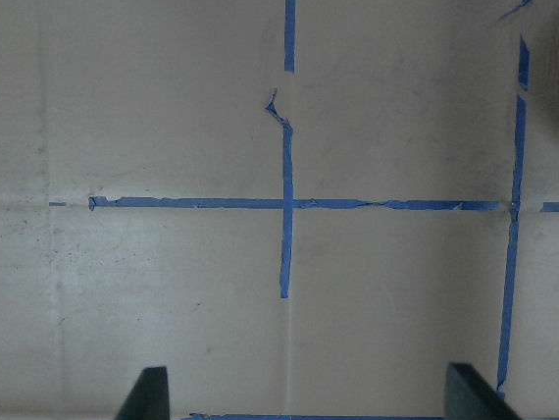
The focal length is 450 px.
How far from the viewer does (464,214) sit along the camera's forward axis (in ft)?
1.558

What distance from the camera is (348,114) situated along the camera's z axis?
463mm

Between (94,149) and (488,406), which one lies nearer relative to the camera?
(488,406)

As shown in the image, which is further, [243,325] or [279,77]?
[243,325]

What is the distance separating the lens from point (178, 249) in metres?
0.479

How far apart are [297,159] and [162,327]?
0.232 metres

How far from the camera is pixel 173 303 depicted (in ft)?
1.596

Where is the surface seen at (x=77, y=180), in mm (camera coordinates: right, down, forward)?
(-211, -31, 471)

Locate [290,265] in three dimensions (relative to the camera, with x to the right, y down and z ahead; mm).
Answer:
(12, 59, 481)

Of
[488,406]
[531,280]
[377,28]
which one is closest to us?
[488,406]

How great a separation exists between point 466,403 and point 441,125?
38.0 centimetres

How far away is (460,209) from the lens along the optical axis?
1.557ft

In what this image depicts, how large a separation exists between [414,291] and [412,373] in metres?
0.091

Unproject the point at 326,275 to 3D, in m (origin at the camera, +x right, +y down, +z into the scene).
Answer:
(0.049, 0.069, 0.482)

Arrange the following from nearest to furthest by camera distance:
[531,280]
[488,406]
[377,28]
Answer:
[488,406]
[377,28]
[531,280]

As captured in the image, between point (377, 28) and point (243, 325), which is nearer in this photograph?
point (377, 28)

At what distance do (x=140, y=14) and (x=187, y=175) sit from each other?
167 mm

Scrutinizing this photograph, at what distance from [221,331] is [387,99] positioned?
0.984 feet

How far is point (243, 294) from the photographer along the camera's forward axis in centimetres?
48.5

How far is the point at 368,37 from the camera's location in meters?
0.454

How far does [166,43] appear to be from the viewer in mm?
455

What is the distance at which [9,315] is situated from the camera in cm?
48.9

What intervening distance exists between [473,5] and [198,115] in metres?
0.296
